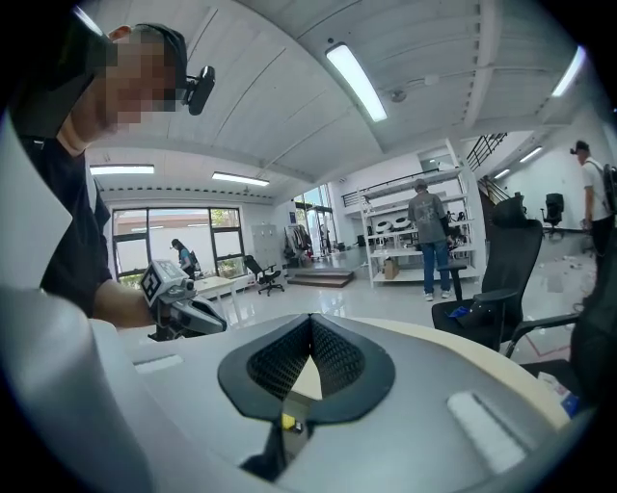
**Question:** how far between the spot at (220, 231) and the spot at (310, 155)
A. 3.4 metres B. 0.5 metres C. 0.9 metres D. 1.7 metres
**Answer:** A

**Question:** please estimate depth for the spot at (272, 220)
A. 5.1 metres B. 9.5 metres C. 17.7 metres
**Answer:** A

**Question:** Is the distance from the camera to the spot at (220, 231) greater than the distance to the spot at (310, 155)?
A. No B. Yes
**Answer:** B

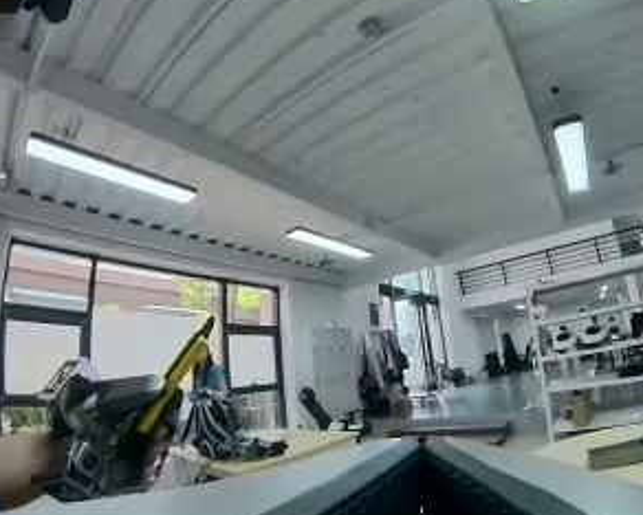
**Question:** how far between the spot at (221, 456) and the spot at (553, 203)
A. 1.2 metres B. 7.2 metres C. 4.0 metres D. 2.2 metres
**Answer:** C

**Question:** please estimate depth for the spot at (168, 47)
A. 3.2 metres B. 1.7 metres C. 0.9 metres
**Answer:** B

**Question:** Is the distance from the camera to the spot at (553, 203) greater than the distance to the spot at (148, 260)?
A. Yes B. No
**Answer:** B

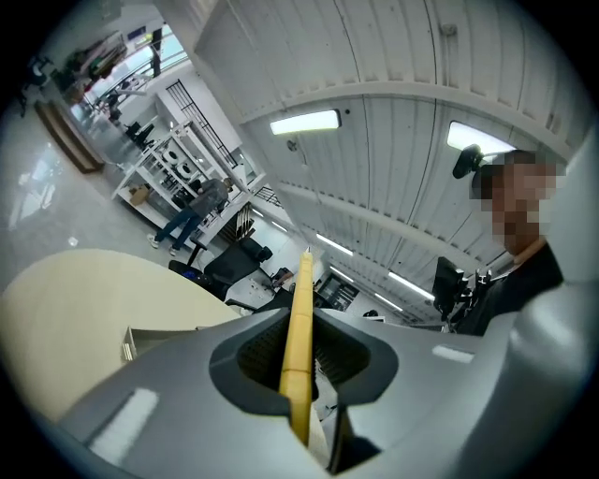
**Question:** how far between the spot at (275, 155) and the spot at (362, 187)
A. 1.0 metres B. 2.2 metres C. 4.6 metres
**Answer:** B

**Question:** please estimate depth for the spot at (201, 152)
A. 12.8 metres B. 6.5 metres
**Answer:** B

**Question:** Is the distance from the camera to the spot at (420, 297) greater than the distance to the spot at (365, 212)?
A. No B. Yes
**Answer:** B

